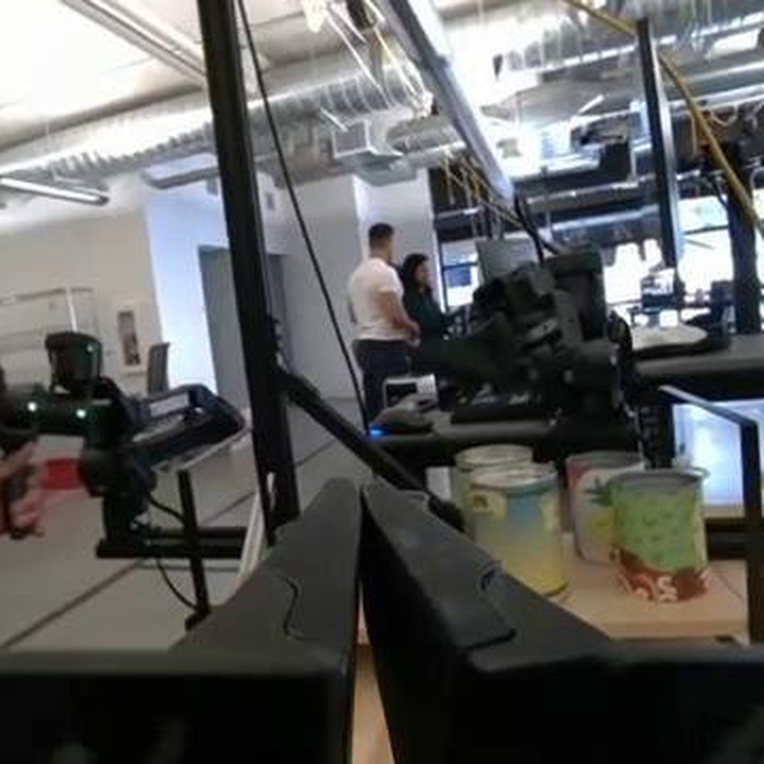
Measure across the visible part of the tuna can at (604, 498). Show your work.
Real size ≈ 9.7 cm
Endpoints: (604, 453), (604, 563)
Size in the image = 563 − 453 = 110 px
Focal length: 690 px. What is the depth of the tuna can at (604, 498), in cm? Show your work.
Distance = focal length × real size / size in the image = 690 × 9.7 / 110 = 60.8 cm
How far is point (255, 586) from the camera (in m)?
0.070
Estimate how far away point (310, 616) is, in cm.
6.4
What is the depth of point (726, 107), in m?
4.803
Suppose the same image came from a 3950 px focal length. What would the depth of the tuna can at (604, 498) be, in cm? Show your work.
Distance = focal length × real size / size in the image = 3950 × 9.7 / 110 = 348.3 cm
